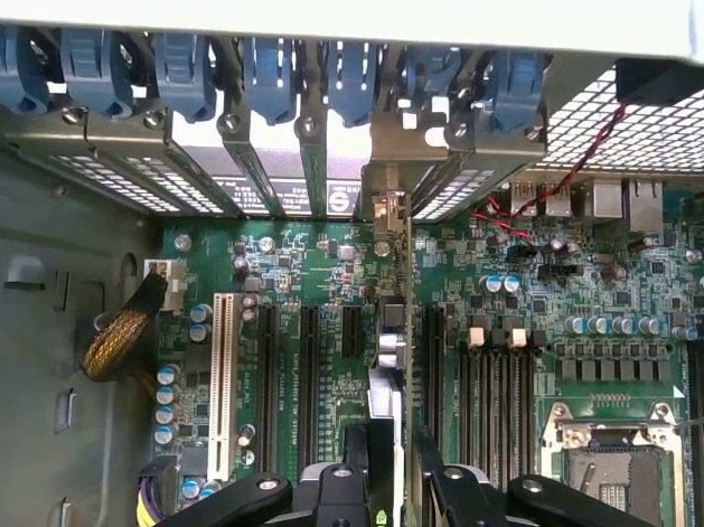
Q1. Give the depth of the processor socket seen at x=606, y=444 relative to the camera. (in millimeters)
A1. I'd say 223mm.

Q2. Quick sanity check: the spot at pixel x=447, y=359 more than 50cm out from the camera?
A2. no

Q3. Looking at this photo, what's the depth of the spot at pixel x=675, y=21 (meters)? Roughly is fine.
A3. Around 0.08m.

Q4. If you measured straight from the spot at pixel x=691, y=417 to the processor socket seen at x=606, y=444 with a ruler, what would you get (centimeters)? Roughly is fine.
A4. roughly 5cm

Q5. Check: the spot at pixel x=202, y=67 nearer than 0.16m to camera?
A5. yes

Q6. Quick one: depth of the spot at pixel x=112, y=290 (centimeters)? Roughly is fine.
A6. 19cm, roughly.

